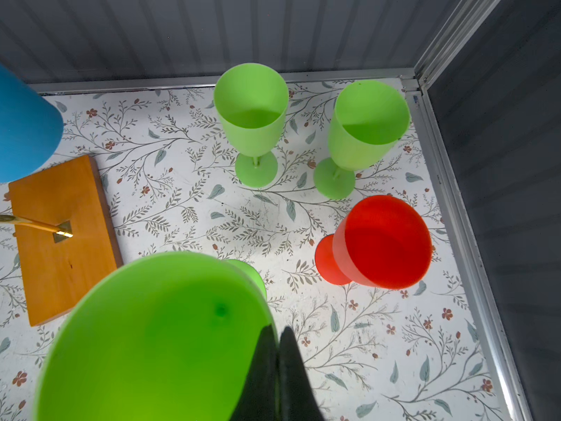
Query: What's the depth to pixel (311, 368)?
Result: The photo places pixel (311, 368) at a depth of 33.7 cm.
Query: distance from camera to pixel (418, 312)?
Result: The camera is separated from pixel (418, 312) by 36.4 cm.
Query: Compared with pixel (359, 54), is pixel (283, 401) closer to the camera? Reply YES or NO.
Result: YES
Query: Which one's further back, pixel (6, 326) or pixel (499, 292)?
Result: Measured from the camera, the farther of pixel (6, 326) and pixel (499, 292) is pixel (499, 292).
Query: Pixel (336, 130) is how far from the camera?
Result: From the lens, pixel (336, 130) is about 26.8 cm away.
